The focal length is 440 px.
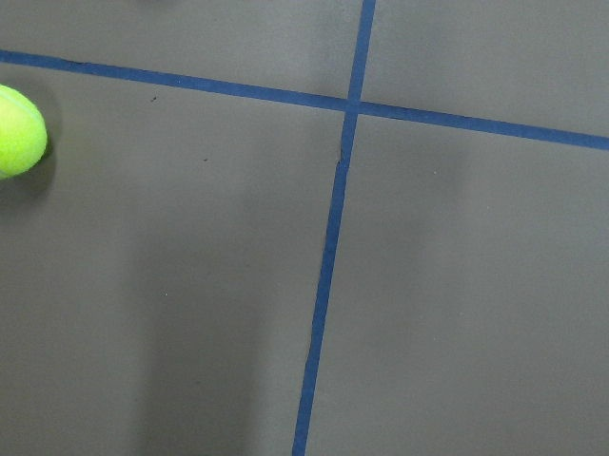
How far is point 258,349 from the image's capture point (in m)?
0.347

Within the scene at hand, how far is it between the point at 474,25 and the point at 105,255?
347 mm

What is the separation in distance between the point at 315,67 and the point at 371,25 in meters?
0.056

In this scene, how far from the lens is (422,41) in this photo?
35.0cm

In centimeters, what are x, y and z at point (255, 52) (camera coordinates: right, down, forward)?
(-4.0, -14.0, 35.3)

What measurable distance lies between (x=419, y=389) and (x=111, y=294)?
25.3 centimetres

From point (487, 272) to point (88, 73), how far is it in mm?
356

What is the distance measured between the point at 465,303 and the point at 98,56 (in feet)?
1.161

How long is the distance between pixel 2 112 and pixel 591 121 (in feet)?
1.426

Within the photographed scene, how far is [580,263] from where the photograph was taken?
1.123 feet

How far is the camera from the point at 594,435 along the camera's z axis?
33.9cm

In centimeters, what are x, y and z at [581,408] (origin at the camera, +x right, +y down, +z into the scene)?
(21.4, 14.2, 34.0)

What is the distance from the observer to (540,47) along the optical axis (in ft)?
1.140

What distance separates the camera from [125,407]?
1.141ft

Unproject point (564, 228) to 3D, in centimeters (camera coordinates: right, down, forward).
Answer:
(20.2, 0.1, 34.3)

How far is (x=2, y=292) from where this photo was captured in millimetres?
352

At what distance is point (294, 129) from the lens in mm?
350

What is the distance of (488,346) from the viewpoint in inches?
13.48
